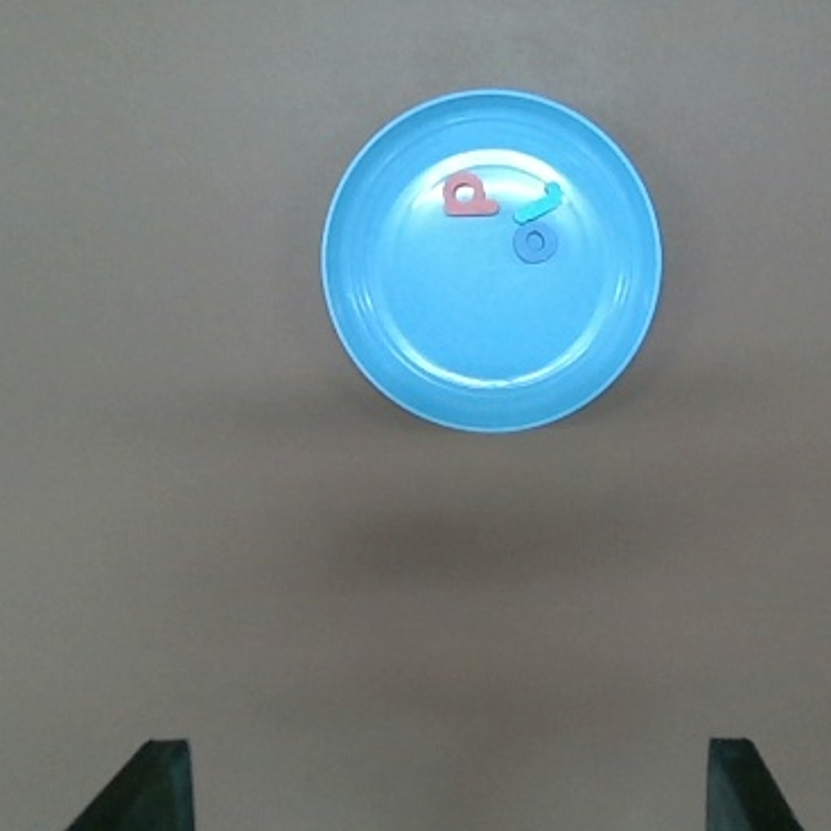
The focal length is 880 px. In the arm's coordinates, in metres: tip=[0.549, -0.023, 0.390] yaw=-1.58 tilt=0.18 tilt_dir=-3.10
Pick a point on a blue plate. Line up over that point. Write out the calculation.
Blue plate: at (493, 321)
Spot straight below the gripper: (484, 358)
Offset right in the picture: about 0.006 m
Offset up in the picture: about 0.022 m
Picture right, in the arm's axes = (cos(yaw), sin(yaw)) = (cos(-1.58), sin(-1.58)) = (-0.009, -1.000)
Picture up, in the arm's axes = (-sin(yaw), cos(yaw)) = (1.000, -0.009)
Move = offset right * picture right + offset up * picture up = 0.006 * (-0.009, -1.000) + 0.022 * (1.000, -0.009) = (0.022, -0.006) m
Goal = tip + move = (0.549, -0.023) + (0.022, -0.006) = (0.571, -0.029) m
Distance to move = sqrt(0.022^2 + (-0.006)^2) = 0.023 m
Already lined up (within 0.02 m)? 0.023 >= 0.02, so no
